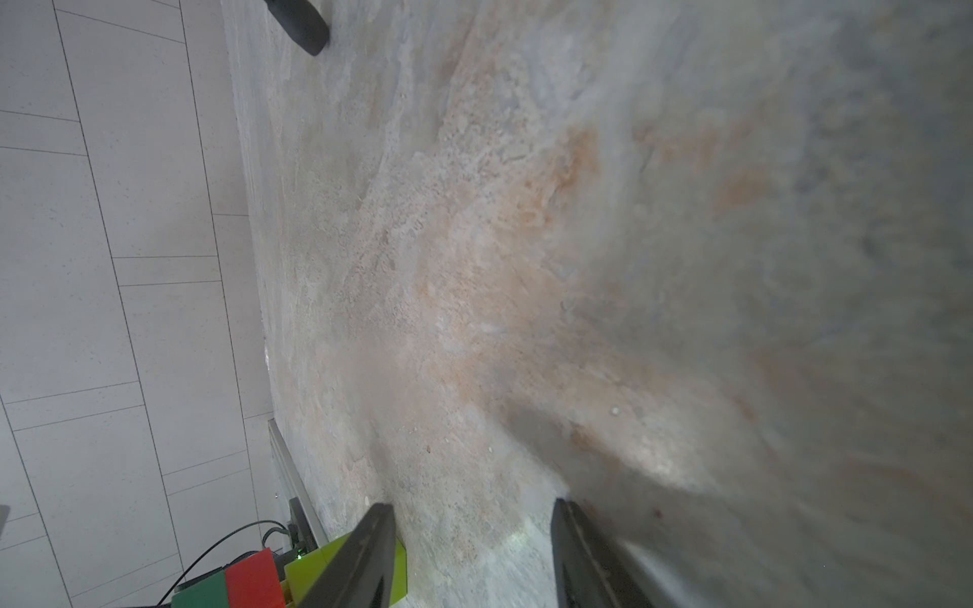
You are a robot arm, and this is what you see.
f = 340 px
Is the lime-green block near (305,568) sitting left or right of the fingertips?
Left
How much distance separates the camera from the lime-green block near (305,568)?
Around 18.8 centimeters
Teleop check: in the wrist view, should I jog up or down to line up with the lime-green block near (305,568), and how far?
11.0 centimeters down
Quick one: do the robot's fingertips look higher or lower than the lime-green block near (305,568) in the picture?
Higher
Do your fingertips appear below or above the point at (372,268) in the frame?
Below
